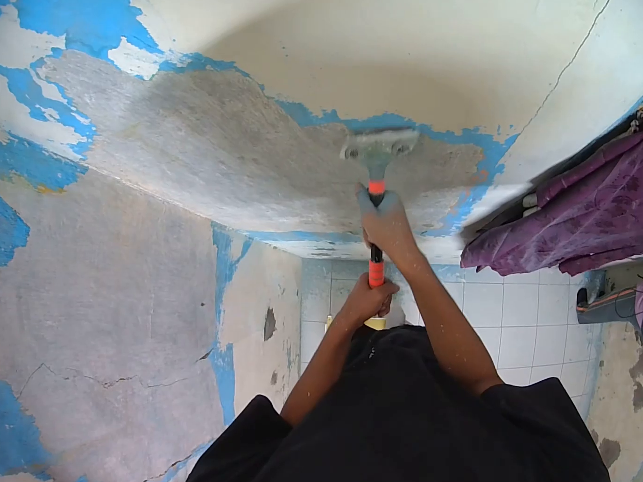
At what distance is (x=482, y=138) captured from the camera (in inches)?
12.72

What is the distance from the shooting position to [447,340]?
0.36 metres

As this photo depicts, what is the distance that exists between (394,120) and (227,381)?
104.7 centimetres

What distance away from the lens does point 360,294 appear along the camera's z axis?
470 mm

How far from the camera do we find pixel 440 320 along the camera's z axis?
1.184 feet

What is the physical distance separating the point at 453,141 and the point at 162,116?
39.3cm

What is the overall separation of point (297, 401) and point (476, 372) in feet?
0.94

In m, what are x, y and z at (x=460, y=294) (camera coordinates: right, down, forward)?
(0.939, 0.350, 1.754)

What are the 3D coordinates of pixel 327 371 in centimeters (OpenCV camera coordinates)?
(0.8, 21.1, 43.4)

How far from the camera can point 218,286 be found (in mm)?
989

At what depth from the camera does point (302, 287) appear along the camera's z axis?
192.6 cm

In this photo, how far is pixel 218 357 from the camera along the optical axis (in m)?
0.94

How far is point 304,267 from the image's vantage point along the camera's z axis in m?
1.89

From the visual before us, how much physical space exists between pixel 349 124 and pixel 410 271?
0.678 ft

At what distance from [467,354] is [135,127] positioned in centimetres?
58.4

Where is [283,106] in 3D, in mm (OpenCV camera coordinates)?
(-46, -161, 314)

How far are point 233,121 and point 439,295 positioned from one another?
36.4 cm

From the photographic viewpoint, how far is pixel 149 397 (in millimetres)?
581
